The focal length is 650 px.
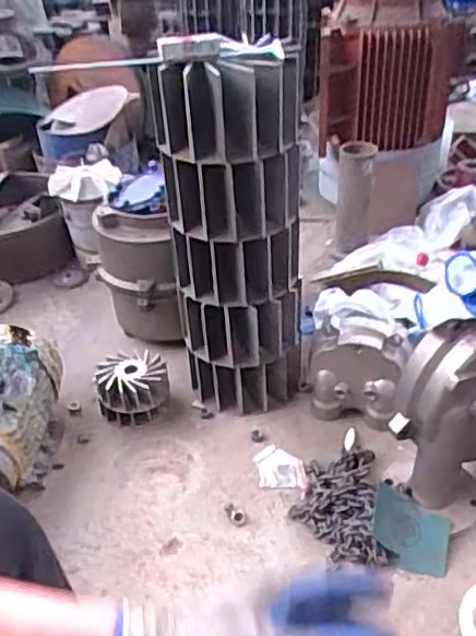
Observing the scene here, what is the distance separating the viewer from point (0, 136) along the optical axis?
2.012 metres

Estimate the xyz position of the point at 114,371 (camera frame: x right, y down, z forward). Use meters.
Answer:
(-0.235, 0.103, 1.236)

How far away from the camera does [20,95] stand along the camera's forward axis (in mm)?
2028

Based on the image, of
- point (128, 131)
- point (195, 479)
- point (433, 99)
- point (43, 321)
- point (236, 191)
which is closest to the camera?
point (236, 191)

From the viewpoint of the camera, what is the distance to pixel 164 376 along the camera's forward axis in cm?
122.1

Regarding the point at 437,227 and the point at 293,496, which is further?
the point at 437,227

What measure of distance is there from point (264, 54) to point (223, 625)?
0.849 meters

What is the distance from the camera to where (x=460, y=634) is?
870 millimetres

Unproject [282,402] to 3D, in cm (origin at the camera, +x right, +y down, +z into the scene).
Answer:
(8.7, 16.9, 128.2)

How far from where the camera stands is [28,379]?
1127 mm

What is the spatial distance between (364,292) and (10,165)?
1.127 metres

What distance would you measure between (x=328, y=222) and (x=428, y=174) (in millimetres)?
299

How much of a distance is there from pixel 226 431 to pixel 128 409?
191mm

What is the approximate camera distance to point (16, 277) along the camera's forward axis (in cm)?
167.2

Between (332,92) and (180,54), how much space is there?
924 millimetres

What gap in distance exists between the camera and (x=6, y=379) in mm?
1086

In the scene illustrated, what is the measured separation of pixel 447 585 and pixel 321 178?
1322 millimetres

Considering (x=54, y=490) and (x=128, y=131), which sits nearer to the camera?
(x=54, y=490)

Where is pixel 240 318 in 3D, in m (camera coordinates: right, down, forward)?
(0.005, 0.004, 1.170)

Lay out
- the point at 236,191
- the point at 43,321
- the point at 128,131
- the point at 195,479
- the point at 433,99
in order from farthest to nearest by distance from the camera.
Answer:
the point at 128,131
the point at 433,99
the point at 43,321
the point at 195,479
the point at 236,191

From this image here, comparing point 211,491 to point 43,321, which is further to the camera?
point 43,321

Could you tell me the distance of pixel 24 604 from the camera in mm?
374

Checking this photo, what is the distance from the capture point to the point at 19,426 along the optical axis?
41.97 inches
